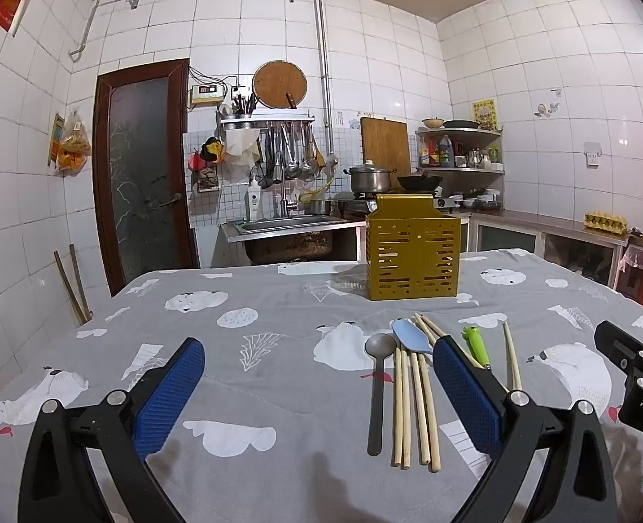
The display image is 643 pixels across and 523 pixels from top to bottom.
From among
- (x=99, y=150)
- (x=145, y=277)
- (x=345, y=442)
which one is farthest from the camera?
(x=99, y=150)

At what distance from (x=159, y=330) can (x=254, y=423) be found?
24.0cm

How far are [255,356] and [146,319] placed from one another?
226 mm

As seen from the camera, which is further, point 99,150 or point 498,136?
point 498,136

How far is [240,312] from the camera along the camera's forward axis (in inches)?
16.13

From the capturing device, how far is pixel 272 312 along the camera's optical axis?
411 millimetres

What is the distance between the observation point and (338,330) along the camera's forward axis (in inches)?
13.87

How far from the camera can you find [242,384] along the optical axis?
249mm

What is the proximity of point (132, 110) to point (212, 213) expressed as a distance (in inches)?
35.34

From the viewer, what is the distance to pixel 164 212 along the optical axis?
4.887 ft

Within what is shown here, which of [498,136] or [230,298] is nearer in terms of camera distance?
[230,298]

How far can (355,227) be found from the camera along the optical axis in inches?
52.71

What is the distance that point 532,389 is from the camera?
7.43 inches

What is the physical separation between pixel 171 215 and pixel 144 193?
229mm

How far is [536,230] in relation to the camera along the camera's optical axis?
121.0 centimetres

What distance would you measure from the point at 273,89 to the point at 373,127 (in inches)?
30.61

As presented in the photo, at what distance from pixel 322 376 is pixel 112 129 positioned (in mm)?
1862

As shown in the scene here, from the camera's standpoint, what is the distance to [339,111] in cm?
175.3

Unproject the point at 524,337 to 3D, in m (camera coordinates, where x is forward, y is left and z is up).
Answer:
(0.275, -0.259, -0.096)

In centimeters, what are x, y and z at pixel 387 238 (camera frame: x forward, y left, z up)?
(41.4, -10.0, 3.5)

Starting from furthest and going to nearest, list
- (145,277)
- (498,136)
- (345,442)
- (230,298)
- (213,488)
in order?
(498,136) → (145,277) → (230,298) → (345,442) → (213,488)

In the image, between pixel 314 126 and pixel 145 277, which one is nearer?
pixel 145 277

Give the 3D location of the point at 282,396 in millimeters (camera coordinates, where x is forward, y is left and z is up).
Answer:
(232, 36, -124)
